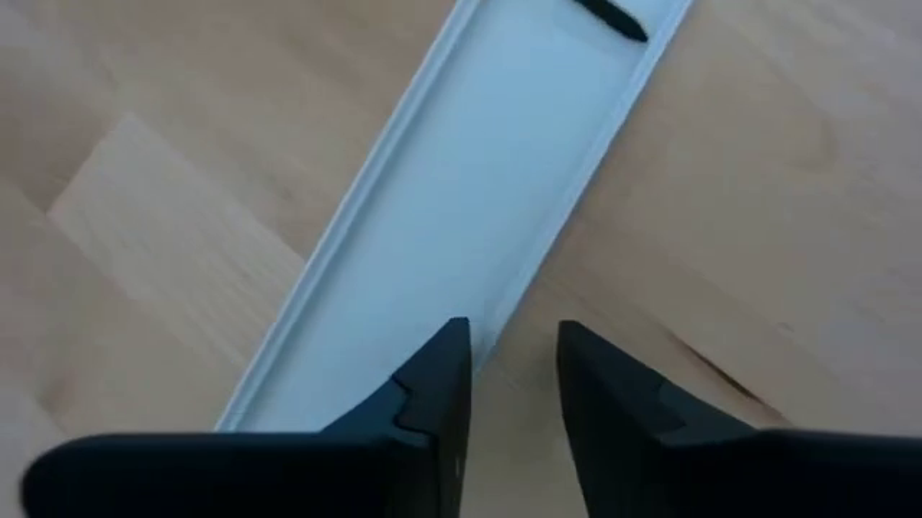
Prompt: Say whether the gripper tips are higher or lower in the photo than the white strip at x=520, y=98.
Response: Lower.

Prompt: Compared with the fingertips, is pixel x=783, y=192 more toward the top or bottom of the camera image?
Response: Top.

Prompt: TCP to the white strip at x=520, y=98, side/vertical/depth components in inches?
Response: 0.1 inches right, 2.1 inches up, 1.3 inches forward.

